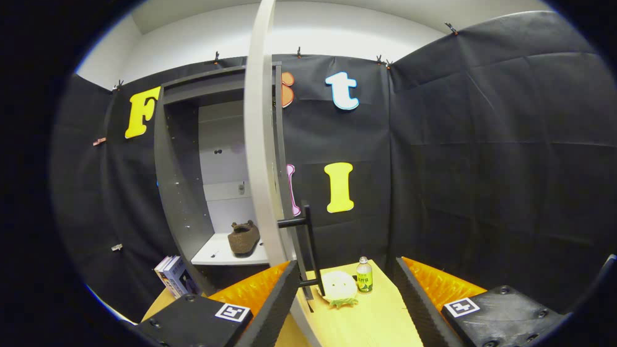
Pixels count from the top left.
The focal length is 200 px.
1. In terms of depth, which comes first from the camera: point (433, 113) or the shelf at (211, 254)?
the shelf at (211, 254)
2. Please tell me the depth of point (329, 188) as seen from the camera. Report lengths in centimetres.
around 111.7cm
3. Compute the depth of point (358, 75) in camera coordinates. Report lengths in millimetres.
around 1079mm
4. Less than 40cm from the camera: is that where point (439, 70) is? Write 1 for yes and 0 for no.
0
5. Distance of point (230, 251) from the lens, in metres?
around 0.596m
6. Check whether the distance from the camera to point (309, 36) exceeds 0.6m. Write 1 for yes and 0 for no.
1
